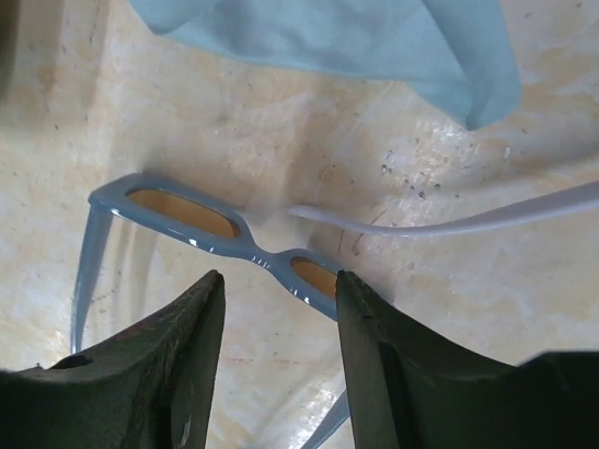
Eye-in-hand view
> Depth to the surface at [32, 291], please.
approx. 0.237 m
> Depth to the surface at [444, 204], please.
approx. 0.194 m
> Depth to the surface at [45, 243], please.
approx. 0.224 m
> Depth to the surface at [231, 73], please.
approx. 0.184 m
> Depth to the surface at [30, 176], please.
approx. 0.212 m
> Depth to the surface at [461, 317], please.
approx. 0.213 m
